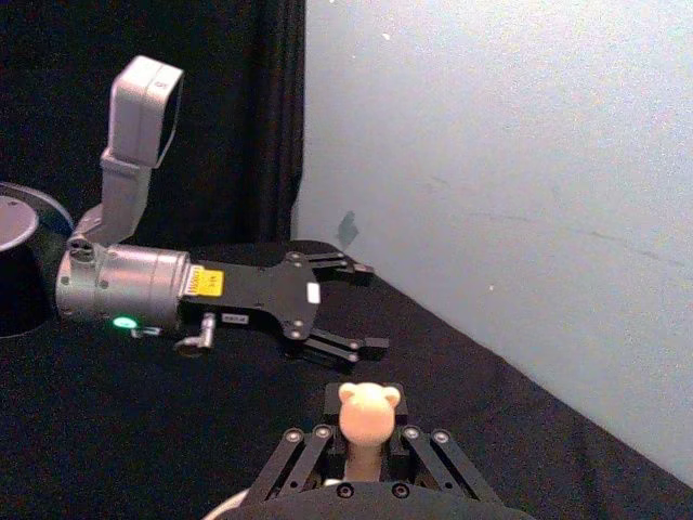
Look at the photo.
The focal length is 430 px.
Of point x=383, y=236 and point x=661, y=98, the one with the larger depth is point x=383, y=236.
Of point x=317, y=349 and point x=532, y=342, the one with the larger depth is point x=532, y=342.
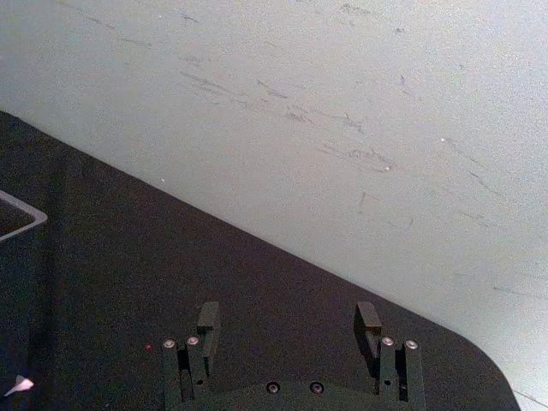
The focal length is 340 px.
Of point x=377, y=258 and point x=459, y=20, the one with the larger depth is point x=377, y=258.
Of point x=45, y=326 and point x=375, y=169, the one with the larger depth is point x=375, y=169.
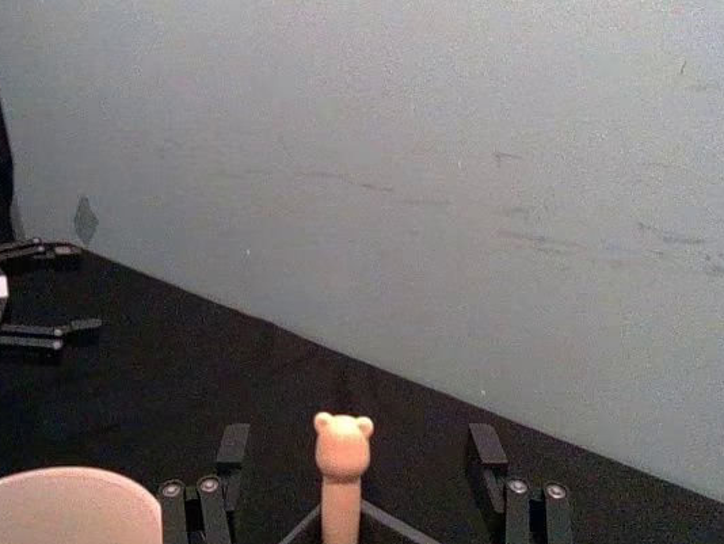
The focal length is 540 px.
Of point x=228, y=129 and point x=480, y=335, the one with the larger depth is point x=228, y=129.
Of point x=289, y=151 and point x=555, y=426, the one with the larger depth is point x=289, y=151.
